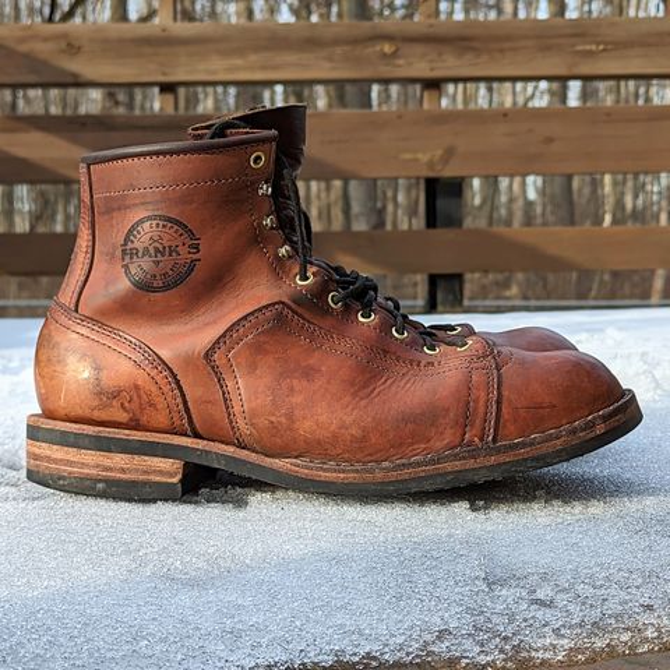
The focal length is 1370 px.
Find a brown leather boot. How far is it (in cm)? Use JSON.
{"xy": [271, 351], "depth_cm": 68.5}
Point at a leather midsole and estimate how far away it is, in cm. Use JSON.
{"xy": [330, 471], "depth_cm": 67.4}
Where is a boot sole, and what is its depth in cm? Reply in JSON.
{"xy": [203, 458], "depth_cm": 68.9}
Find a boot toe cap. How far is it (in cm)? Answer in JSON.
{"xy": [550, 391], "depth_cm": 66.9}
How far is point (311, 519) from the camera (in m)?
0.654
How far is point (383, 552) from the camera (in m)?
0.603
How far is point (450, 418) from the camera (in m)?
0.669
